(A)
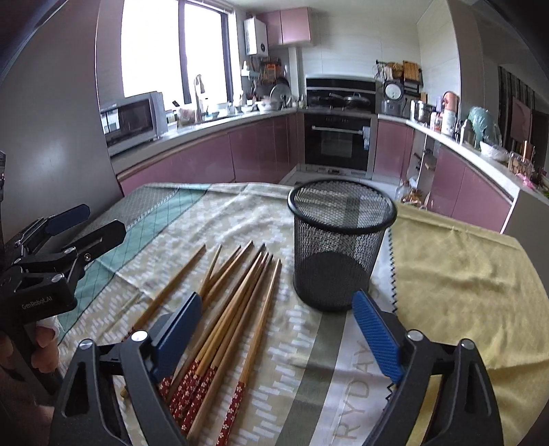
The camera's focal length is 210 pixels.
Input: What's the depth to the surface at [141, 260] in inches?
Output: 10.2 inches.
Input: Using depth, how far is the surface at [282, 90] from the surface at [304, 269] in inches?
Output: 95.5 inches.
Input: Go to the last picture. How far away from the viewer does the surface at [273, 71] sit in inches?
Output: 84.7 inches.
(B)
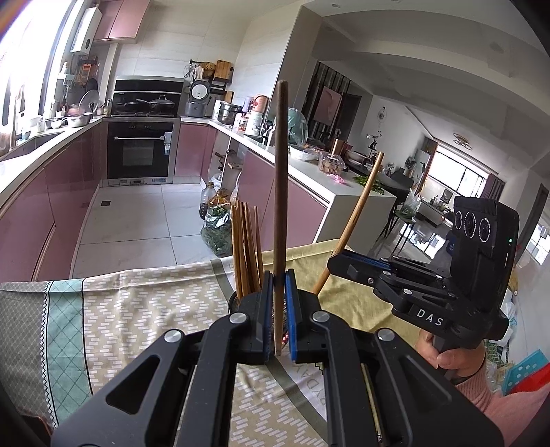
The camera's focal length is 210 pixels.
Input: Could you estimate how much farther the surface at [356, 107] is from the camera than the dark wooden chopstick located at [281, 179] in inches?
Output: 150.5 inches.
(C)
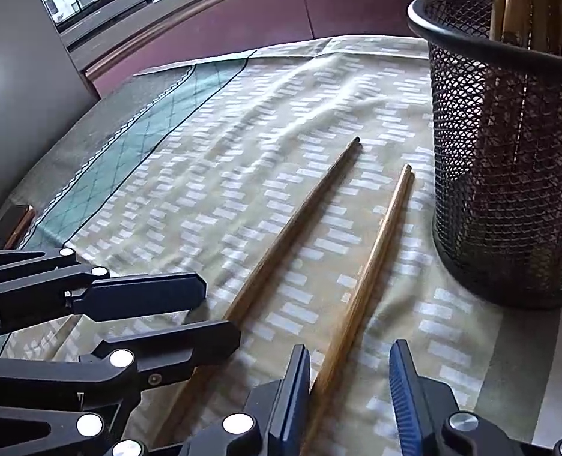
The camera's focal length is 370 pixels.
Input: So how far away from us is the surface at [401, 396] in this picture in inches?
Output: 3.5 inches.
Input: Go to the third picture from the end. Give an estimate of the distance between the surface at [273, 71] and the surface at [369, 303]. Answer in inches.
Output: 119.7 inches.
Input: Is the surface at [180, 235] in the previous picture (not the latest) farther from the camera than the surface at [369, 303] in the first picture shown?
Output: Yes.
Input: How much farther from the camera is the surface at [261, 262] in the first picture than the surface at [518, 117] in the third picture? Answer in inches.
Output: 6.9 inches.
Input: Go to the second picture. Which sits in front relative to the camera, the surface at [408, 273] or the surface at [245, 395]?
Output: The surface at [408, 273].
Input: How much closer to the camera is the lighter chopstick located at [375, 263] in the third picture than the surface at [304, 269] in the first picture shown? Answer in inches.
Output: 1.3 inches.
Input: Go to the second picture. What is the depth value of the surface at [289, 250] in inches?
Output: 21.5 inches.
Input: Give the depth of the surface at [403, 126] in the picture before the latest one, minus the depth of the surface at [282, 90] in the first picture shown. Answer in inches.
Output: 114.3 inches.
